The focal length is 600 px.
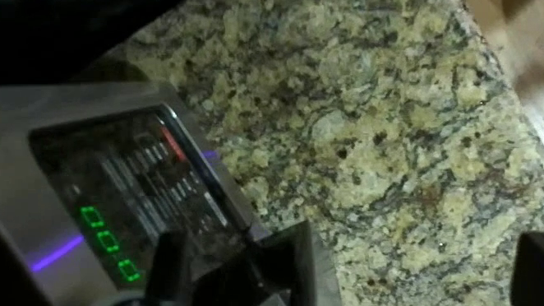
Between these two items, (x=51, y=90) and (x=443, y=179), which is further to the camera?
(x=443, y=179)

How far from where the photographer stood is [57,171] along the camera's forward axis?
6.96 inches

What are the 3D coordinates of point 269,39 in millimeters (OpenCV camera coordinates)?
(-2, -74, 403)

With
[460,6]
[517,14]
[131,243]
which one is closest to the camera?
[131,243]

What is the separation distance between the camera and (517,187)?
0.41 meters

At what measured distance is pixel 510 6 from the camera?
4.016ft

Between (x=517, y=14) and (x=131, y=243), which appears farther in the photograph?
(x=517, y=14)

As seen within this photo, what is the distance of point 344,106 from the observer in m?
0.41

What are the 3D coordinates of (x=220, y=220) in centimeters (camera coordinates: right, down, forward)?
(-2.6, 3.4, 30.5)

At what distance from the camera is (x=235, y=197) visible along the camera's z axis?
1.175 feet

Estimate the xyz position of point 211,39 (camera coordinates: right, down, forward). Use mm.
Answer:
(-40, -75, 404)

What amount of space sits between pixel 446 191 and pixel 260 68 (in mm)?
149

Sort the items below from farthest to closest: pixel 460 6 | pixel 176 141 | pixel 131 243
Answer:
1. pixel 460 6
2. pixel 176 141
3. pixel 131 243

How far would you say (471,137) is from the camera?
15.86 inches

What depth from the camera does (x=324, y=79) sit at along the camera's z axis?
404mm

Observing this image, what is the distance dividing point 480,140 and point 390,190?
2.58 inches

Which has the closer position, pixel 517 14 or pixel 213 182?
pixel 213 182

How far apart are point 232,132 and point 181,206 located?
0.505 feet

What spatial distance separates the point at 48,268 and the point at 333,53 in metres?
0.29

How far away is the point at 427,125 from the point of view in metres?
0.40

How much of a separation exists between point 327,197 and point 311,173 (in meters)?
0.02

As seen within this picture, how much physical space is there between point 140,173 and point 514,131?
26.6 centimetres

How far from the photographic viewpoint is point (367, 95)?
404 mm
